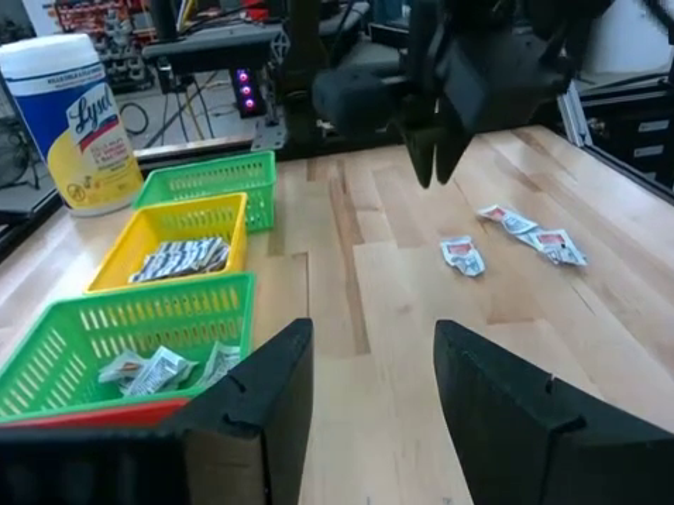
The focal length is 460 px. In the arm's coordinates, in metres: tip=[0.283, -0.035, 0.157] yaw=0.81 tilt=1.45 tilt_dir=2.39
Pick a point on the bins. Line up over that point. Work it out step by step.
Bins: pixel (179, 258)
Going straight down, the gripper lands: below the picture
Offset right in the picture: about -0.165 m
Offset up in the picture: about 0.290 m
Picture right, in the arm's axes = (cos(yaw), sin(yaw)) = (cos(0.81), sin(0.81)) = (0.689, 0.724)
Picture up, in the arm's axes = (-sin(yaw), cos(yaw)) = (-0.724, 0.689)
Move = offset right * picture right + offset up * picture up = -0.165 * (0.689, 0.724) + 0.290 * (-0.724, 0.689) = (-0.324, 0.080) m
New position = tip + move = (0.283, -0.035) + (-0.324, 0.080) = (-0.041, 0.045) m
Distance to move = sqrt((-0.324)^2 + 0.080^2) = 0.334 m
Lined up already (within 0.02 m)? 0.334 >= 0.02, so no
